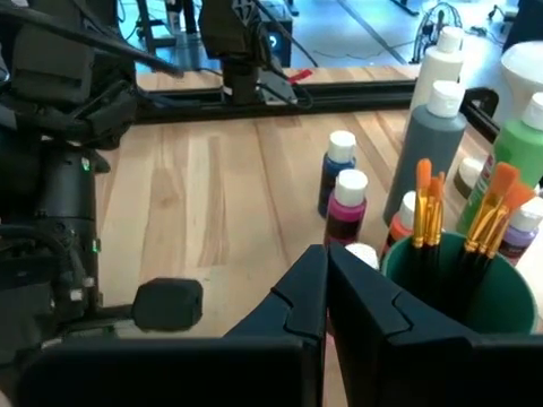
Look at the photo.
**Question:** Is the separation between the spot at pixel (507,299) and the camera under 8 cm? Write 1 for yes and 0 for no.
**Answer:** 0

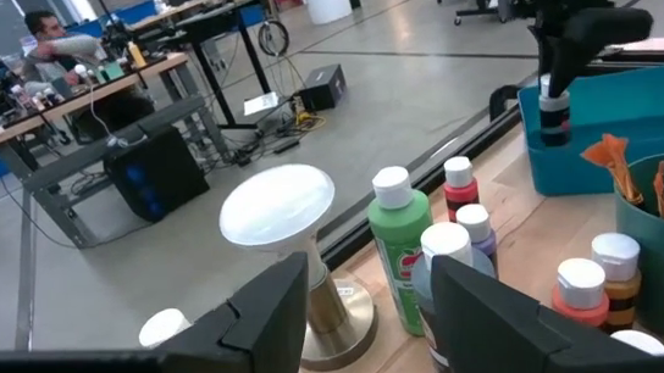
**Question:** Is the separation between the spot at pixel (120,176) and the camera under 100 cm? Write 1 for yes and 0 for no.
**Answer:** 0

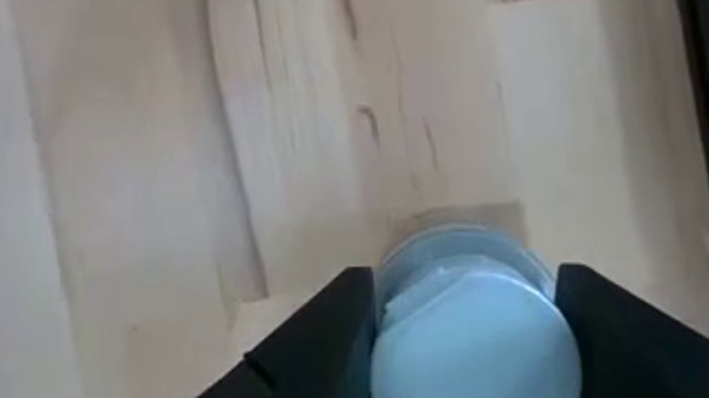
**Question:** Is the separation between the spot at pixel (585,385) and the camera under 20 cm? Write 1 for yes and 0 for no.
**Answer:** 1

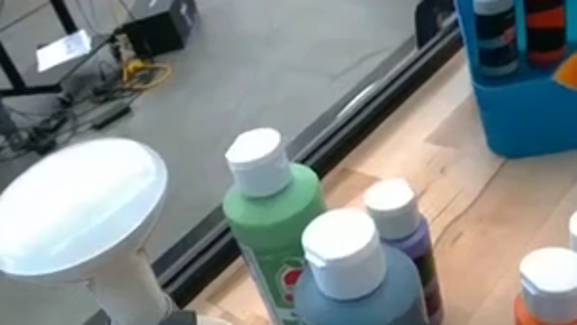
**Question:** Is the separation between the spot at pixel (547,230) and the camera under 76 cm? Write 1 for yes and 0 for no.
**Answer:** 1

